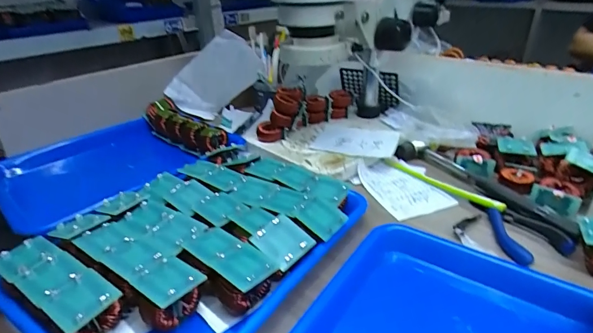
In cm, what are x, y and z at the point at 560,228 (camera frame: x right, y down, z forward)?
(29.6, 7.0, 41.1)

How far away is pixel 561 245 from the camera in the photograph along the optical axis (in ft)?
1.294

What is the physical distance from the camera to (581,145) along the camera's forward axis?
49.9 centimetres

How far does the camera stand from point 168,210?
0.408 m

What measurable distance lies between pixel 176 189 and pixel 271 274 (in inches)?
7.00

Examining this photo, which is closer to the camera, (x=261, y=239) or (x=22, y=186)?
(x=261, y=239)

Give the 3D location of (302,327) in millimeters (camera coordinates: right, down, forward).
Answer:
(5, 129, 292)

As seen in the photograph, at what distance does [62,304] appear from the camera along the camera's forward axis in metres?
0.294

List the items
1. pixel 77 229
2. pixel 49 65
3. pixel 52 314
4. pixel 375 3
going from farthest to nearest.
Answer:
1. pixel 49 65
2. pixel 375 3
3. pixel 77 229
4. pixel 52 314

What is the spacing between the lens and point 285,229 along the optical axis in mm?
365

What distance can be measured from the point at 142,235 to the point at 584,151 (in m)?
0.558

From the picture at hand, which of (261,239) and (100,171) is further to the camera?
(100,171)

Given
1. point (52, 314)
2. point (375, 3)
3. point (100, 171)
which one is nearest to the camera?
point (52, 314)

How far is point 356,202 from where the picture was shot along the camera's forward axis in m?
0.441

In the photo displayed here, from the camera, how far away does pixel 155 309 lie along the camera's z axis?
0.981ft

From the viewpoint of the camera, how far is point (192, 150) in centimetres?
63.9

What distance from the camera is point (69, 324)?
0.916ft

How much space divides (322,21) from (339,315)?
427 mm

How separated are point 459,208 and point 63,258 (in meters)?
0.448

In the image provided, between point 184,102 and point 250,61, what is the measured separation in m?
0.163

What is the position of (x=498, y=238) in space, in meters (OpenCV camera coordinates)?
(0.235, 0.084, 0.425)

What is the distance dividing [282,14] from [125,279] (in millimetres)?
415

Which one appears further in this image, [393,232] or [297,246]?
[393,232]
